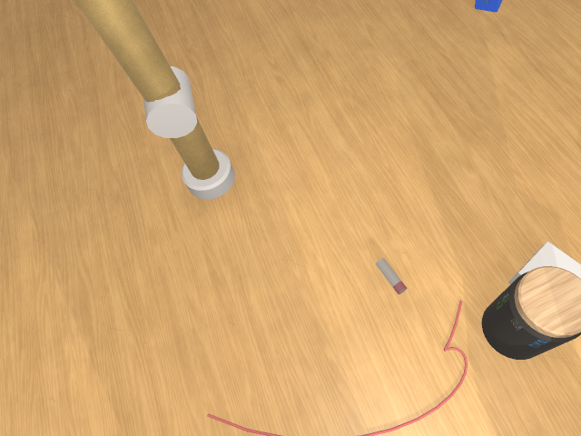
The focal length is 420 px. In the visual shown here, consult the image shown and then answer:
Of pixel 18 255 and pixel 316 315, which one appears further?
pixel 18 255

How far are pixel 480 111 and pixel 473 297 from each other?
30.9cm

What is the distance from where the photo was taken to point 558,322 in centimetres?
38.7

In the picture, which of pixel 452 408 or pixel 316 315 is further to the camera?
pixel 316 315

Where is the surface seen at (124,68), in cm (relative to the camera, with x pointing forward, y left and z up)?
(44.5, 17.4, 15.7)

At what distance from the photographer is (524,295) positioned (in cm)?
40.2

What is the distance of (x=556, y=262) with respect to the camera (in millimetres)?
502

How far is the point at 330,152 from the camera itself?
666 millimetres

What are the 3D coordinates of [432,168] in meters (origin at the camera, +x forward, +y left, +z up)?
(0.628, -0.213, 0.074)

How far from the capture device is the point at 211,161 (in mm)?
610

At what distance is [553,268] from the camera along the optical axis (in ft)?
1.347

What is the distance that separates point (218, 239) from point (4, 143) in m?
0.469

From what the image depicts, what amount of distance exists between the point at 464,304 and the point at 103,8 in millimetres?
512

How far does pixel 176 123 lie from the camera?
0.506 meters

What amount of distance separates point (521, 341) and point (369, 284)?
189 mm

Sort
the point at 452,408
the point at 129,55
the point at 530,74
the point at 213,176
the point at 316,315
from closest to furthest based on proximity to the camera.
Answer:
the point at 129,55
the point at 452,408
the point at 316,315
the point at 213,176
the point at 530,74

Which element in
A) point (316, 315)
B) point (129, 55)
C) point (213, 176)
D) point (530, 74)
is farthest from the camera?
point (530, 74)

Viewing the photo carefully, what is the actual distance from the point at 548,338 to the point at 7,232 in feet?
2.479

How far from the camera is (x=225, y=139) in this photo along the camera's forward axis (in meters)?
0.706

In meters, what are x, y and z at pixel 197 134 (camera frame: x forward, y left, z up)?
(0.555, 0.122, 0.109)

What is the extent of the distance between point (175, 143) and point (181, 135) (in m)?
0.037

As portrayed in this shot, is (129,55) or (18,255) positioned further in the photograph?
(18,255)

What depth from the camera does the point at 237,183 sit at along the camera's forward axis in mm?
662
